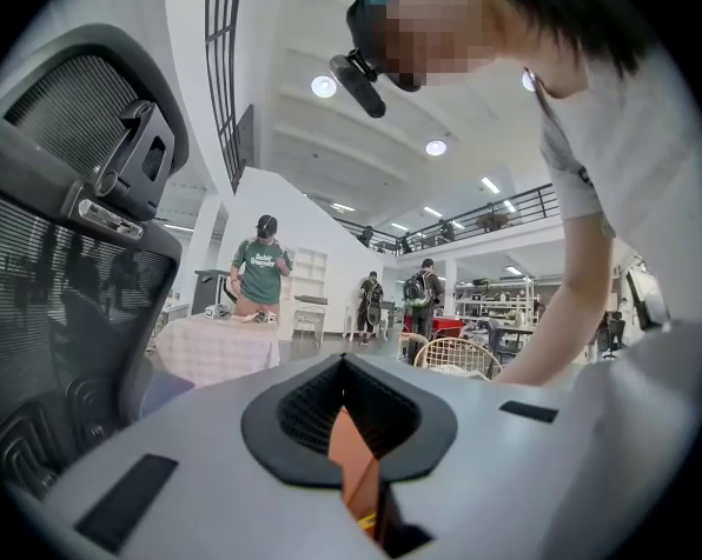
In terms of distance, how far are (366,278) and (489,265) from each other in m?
3.943

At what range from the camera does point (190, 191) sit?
7.721 feet

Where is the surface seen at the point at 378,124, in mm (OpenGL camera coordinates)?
(836, 4395, -3977)

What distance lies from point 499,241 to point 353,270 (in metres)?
3.730

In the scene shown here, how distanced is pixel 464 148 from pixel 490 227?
8.603 feet

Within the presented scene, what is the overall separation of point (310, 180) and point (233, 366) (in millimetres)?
7184

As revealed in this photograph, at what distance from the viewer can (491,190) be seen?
5037mm

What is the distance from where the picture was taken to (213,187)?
2.059 metres

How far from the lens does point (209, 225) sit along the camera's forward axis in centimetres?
220.4

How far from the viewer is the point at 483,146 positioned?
12.288 feet

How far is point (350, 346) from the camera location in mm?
3337

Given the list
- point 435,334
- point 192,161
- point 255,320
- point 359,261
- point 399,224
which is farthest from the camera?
point 399,224

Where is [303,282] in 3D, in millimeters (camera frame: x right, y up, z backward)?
(-996, -65, -3619)

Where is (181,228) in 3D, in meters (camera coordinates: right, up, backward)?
(-4.294, 1.274, -3.320)

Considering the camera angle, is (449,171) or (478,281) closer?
(478,281)

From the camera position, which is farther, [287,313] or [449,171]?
[449,171]

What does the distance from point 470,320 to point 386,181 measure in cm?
558.5

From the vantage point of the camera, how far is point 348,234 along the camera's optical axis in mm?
4283

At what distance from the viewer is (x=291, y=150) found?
16.131 ft

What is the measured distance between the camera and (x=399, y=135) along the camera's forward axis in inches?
168.74

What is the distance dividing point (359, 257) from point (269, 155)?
4.754 meters

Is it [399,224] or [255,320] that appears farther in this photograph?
[399,224]

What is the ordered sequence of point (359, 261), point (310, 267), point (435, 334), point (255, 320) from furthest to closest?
point (359, 261) > point (310, 267) > point (435, 334) > point (255, 320)
